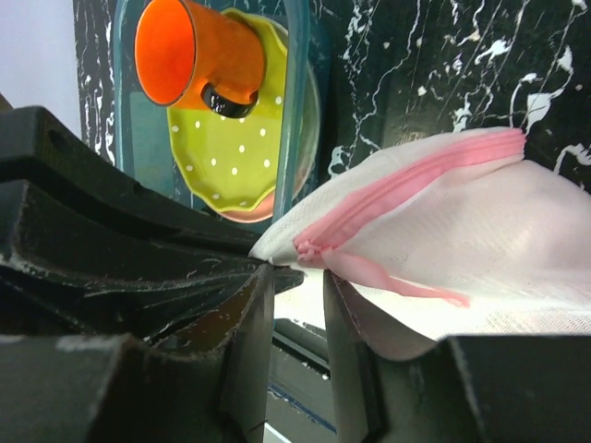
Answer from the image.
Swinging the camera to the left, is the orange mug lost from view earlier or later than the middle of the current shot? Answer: later
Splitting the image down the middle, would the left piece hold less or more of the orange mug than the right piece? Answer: more
